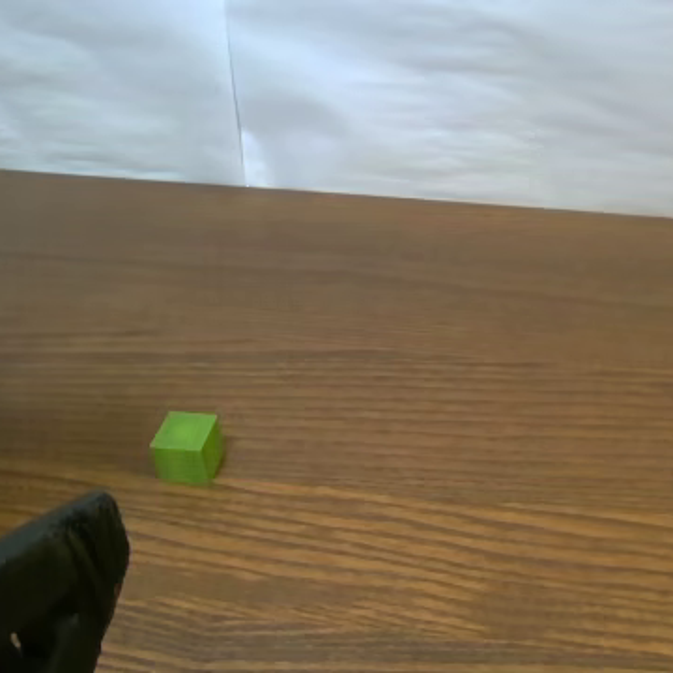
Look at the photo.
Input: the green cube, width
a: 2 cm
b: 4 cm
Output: b
